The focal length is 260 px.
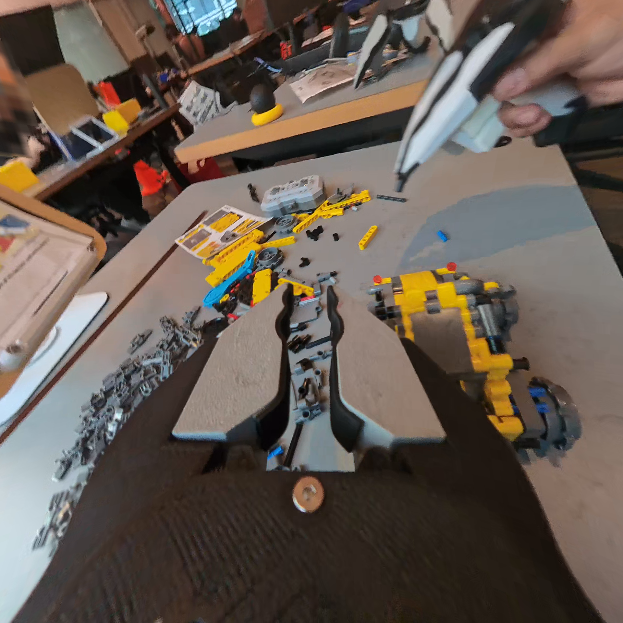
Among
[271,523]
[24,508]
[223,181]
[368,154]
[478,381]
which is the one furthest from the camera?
[223,181]

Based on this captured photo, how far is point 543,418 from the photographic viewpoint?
147mm

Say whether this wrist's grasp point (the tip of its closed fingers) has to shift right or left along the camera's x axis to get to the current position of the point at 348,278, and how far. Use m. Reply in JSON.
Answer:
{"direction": "right", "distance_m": 0.043}

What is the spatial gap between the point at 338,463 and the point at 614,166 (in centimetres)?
181.5

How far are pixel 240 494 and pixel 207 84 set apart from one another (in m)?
3.744

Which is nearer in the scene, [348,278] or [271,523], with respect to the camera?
[271,523]

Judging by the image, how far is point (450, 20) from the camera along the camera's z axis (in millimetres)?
393

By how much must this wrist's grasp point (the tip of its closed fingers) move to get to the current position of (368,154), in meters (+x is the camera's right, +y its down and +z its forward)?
(0.108, -0.281, 0.342)

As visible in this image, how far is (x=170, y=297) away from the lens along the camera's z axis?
1.286 ft

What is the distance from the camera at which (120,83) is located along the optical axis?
3178 mm

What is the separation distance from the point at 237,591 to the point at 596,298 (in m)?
0.294

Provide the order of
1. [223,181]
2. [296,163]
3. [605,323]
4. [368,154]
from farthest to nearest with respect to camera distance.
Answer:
[223,181]
[296,163]
[368,154]
[605,323]

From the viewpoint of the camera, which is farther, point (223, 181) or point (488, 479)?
point (223, 181)

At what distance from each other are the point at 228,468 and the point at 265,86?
0.662 m

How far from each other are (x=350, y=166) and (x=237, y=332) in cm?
48.8

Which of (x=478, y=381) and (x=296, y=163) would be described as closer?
(x=478, y=381)

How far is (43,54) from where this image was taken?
122.0 cm

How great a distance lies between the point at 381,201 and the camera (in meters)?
0.384

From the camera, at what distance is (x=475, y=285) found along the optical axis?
13.5cm

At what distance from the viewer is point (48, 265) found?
359mm

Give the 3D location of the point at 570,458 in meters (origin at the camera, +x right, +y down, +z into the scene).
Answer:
(0.153, 0.087, 0.154)

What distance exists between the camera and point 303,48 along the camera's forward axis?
32.64 inches

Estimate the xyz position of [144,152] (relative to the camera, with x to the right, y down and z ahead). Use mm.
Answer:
(-1067, -1020, 1671)

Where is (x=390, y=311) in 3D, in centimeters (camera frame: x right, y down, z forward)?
(6.1, 0.0, 20.3)

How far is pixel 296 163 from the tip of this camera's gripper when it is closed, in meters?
0.531

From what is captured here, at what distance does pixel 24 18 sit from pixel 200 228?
60.94 inches

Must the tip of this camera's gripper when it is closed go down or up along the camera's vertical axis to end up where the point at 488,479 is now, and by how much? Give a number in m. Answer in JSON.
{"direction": "down", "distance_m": 0.051}
